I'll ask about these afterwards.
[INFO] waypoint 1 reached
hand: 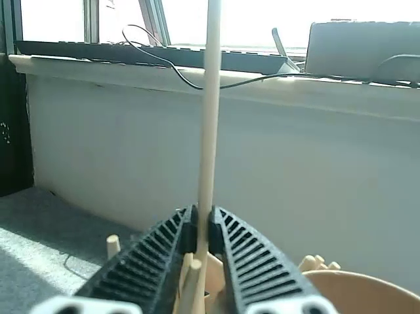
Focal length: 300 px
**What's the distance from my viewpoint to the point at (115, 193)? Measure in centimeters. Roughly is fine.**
53 centimetres.

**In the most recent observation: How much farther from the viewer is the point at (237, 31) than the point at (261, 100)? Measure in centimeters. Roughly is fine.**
46 centimetres.

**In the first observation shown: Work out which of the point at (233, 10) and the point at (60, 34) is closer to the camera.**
The point at (60, 34).

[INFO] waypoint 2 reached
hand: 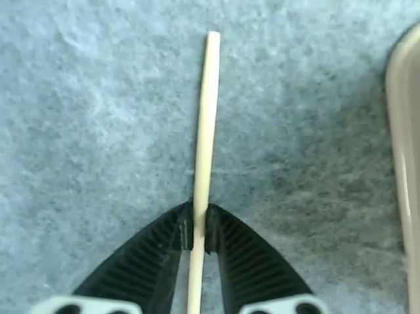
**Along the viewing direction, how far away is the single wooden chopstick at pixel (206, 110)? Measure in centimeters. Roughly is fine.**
10 centimetres.

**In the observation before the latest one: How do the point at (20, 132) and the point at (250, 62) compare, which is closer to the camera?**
The point at (250, 62).

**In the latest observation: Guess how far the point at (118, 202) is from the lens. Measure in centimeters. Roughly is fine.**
12 centimetres.

